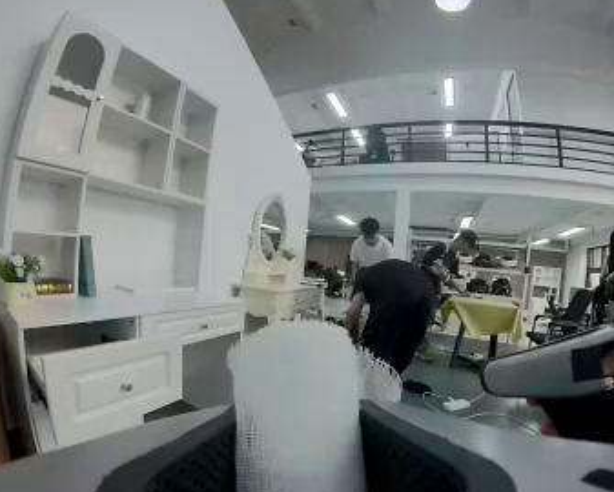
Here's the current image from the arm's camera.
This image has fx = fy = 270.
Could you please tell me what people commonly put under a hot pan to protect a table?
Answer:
A trivet
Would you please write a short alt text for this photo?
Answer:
A robot or gripper camera's view of a bright, high-ceilinged room with white furniture on the left and people working in the background.
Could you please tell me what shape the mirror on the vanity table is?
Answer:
The mirror on the vanity table is oval.
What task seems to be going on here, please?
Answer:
The gripper seems to be holding or handling a white, mesh-like object, though the exact goal isn't clear.
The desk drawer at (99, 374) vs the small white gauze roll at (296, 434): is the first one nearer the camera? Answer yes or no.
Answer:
no
